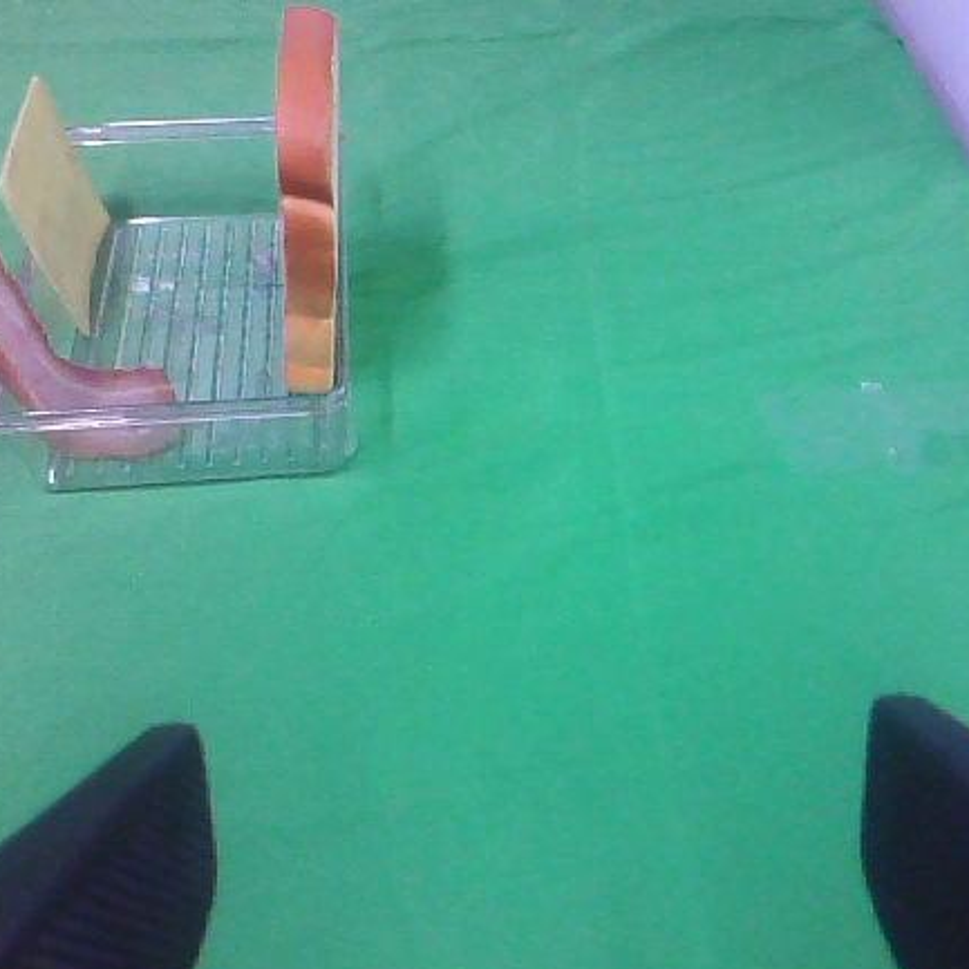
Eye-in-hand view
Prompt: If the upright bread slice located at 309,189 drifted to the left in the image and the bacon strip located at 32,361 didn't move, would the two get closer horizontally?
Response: yes

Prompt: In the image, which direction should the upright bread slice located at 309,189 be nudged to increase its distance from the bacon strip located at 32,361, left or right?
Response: right

